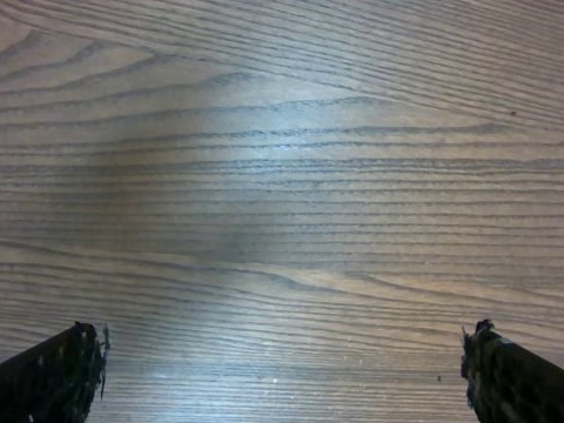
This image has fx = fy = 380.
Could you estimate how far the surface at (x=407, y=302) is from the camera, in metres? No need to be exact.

0.28 metres.

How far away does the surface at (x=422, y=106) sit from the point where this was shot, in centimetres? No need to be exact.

Somewhere near 26 centimetres.

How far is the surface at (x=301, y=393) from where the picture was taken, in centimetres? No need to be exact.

28 centimetres or so.

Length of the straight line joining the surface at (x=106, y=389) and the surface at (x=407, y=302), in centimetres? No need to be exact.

That's roughly 22 centimetres.

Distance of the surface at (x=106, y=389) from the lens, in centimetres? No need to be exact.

Approximately 25 centimetres.

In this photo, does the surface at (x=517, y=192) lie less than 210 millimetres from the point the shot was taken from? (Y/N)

N.

